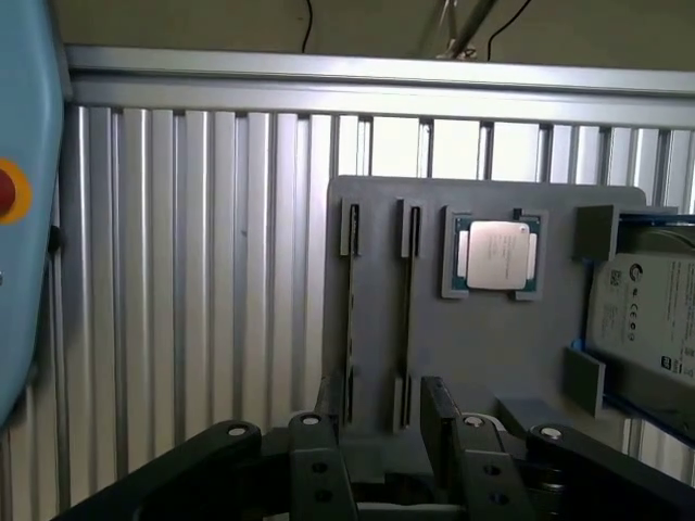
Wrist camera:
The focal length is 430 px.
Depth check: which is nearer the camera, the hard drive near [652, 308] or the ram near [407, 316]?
hard drive
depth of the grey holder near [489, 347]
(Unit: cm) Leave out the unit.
28
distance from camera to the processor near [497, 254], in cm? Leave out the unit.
26
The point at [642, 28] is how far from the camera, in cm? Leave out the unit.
112
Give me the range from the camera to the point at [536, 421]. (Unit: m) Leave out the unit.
0.25
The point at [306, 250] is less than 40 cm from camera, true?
yep
